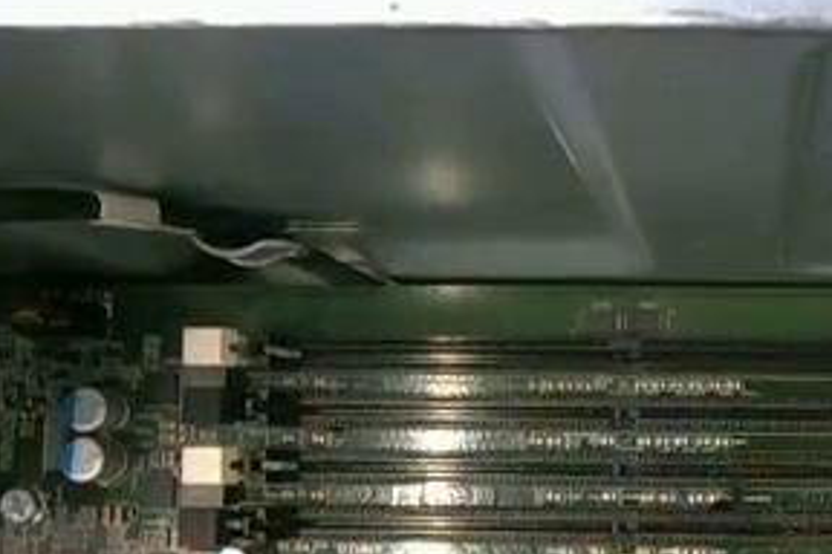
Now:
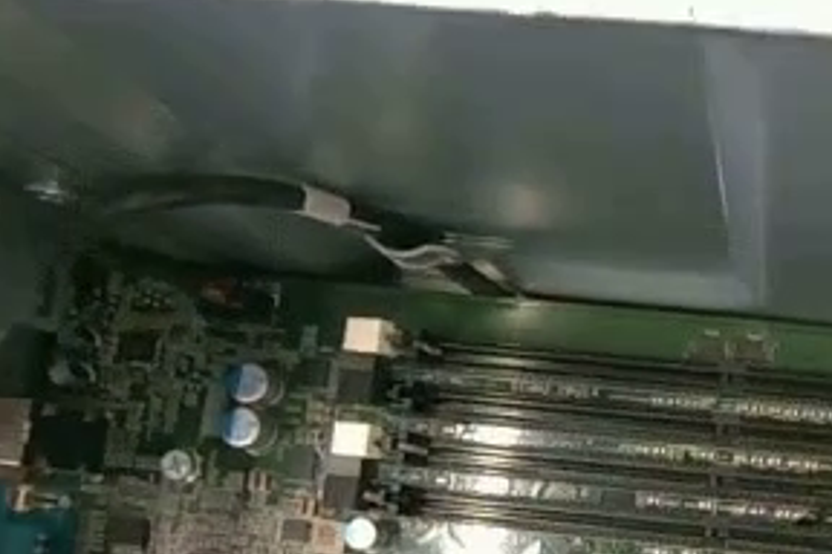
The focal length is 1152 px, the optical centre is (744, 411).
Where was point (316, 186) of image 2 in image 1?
[113, 190]
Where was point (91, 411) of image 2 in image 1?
out of view
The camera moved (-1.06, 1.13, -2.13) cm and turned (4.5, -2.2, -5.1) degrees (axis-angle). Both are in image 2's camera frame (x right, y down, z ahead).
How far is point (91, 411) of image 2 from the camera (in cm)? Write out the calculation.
In image 1: out of view, so can't triangulate
Depth ≈ 23.1 cm
